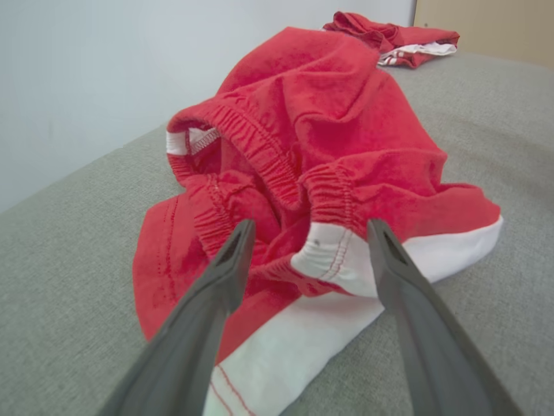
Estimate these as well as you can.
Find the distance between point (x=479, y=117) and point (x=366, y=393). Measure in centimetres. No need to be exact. 29
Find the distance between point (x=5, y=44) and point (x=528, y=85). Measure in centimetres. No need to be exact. 61
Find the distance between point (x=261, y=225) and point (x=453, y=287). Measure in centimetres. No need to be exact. 11
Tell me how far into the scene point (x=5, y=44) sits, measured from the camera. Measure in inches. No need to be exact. 12
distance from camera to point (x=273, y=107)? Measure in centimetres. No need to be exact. 14
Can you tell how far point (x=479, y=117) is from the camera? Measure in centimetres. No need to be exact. 27
